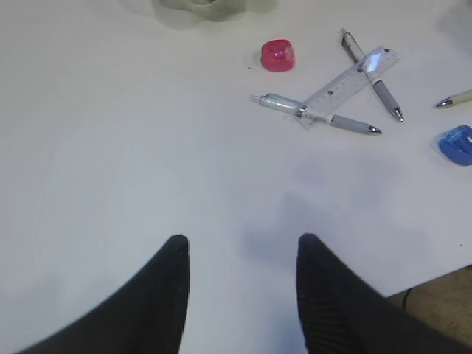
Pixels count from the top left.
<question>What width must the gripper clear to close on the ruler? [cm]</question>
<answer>2.9</answer>
